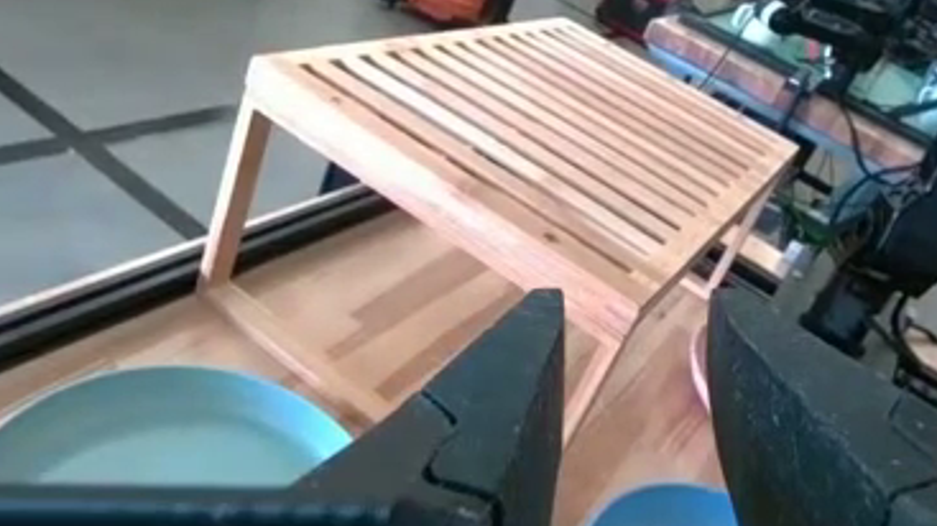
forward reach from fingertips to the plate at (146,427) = 256 millimetres
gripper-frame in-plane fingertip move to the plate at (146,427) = 228 millimetres left, then 206 millimetres down
